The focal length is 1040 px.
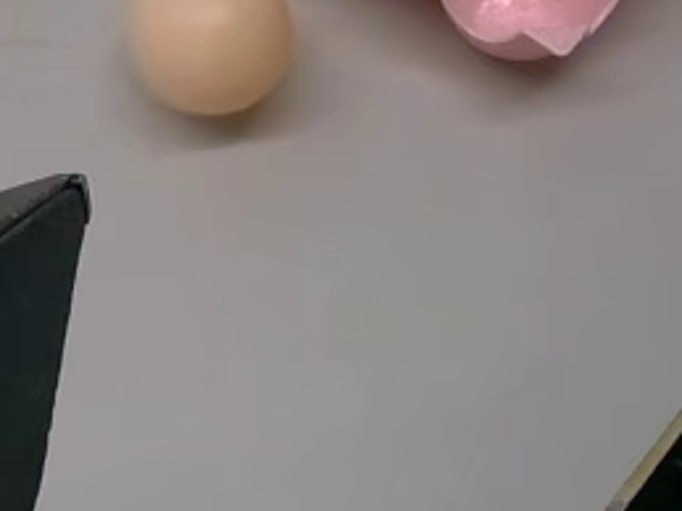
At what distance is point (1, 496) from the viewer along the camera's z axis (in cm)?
7.9

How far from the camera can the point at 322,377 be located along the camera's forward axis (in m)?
0.21

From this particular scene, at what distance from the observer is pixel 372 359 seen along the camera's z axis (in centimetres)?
21.6

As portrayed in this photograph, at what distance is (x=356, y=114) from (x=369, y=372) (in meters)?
0.07

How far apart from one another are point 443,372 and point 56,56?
0.12 meters

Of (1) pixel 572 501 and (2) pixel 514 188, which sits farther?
(2) pixel 514 188

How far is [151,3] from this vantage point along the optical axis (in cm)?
22.8

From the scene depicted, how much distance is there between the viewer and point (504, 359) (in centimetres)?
21.9

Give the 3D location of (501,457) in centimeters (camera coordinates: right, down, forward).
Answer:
(3.1, 3.9, 20.8)

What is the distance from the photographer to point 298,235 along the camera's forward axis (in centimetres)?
22.9

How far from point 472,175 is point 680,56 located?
0.237ft

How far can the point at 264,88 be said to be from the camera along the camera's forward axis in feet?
0.75

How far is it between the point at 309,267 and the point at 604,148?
0.08m

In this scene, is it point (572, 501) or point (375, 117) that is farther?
point (375, 117)

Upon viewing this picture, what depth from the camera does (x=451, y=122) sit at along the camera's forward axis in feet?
0.82

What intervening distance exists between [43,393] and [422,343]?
0.14m

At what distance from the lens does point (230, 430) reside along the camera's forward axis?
20.5 cm

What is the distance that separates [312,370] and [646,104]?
0.11m

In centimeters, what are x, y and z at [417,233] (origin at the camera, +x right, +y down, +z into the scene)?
(1.7, -0.5, 23.3)

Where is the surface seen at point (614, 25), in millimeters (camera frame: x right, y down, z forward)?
(73, -61, 273)
